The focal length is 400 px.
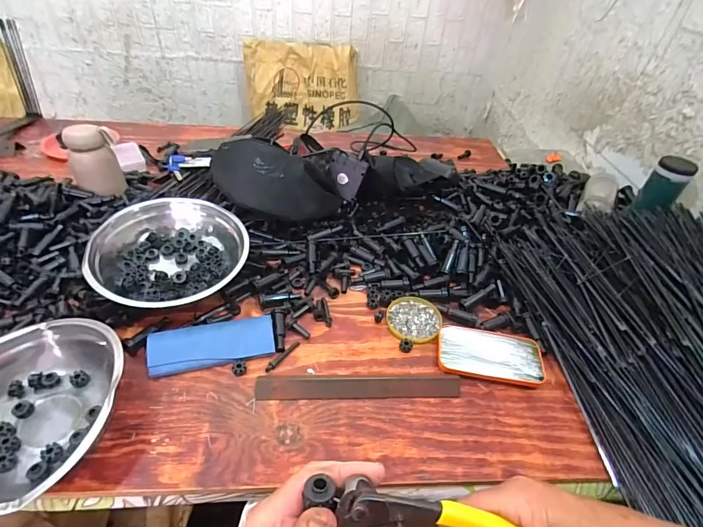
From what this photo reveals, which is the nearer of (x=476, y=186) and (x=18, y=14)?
(x=476, y=186)

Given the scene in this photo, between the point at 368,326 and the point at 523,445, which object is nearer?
the point at 523,445

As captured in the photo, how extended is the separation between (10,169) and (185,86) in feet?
3.703

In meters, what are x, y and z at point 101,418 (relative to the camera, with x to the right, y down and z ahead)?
(-0.258, 0.160, 0.408)

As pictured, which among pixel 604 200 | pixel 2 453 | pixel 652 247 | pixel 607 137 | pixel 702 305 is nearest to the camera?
pixel 2 453

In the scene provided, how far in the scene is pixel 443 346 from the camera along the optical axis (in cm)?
57.2

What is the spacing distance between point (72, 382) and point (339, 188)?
525 mm

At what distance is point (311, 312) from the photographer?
611 mm

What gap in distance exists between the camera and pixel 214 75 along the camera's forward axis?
5.877 ft

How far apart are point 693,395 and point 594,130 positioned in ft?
2.562

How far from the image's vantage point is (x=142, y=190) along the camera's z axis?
809 mm

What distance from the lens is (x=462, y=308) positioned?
63.6 centimetres

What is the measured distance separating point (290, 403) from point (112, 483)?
0.671 ft

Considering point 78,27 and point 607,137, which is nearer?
point 607,137

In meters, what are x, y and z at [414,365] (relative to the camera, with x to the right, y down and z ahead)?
(0.089, 0.145, 0.560)

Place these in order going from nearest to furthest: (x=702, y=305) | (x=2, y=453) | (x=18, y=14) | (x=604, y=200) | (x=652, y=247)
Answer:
1. (x=2, y=453)
2. (x=702, y=305)
3. (x=652, y=247)
4. (x=604, y=200)
5. (x=18, y=14)

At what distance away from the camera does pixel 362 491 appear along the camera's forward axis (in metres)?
0.242

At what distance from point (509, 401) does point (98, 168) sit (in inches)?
31.73

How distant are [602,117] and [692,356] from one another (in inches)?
28.62

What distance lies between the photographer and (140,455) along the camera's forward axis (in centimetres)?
44.8

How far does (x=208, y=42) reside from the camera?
170.0cm

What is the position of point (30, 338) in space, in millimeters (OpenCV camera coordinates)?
(-394, 93, 485)

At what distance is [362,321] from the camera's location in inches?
24.14
